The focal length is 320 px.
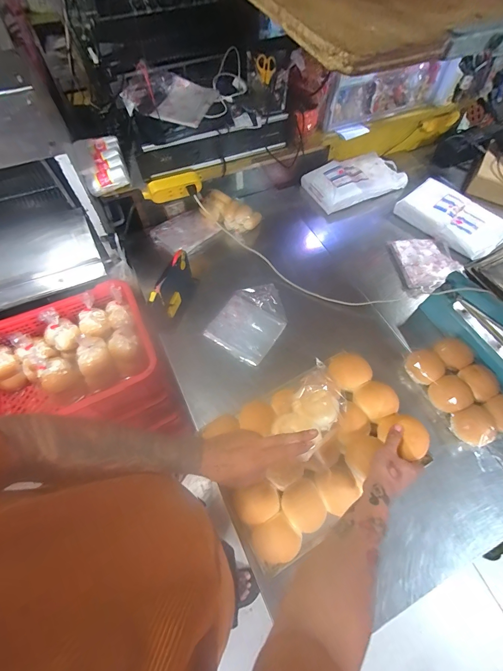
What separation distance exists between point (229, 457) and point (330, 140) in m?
1.050

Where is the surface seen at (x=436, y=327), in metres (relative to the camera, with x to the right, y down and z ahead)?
(0.530, -0.022, 0.910)

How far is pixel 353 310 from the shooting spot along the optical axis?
946mm

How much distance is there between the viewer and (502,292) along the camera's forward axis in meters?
0.949

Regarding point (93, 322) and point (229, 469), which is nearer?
point (229, 469)

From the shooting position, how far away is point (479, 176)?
44.65 inches

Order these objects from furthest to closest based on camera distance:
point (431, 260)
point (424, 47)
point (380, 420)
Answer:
point (431, 260) > point (380, 420) > point (424, 47)

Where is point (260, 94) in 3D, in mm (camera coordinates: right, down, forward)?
(24, -674, 887)

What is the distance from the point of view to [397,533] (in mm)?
671

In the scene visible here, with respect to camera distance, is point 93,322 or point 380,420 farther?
point 93,322

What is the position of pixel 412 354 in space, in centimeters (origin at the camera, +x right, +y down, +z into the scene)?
(41.5, 4.9, 81.9)

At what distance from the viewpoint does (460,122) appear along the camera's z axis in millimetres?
1296

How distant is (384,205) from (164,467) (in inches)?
47.06

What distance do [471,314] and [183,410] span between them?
0.940 meters

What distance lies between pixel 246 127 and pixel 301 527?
100.5 cm

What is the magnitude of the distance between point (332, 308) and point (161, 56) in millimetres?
815

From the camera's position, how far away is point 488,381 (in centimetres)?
80.2

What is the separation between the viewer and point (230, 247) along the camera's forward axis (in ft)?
3.716

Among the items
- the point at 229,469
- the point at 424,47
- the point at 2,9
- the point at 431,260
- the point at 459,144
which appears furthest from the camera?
the point at 2,9

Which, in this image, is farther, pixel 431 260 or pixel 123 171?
pixel 431 260

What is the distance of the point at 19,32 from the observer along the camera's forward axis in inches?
58.05

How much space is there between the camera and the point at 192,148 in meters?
0.871

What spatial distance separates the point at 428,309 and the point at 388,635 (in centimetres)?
119.0
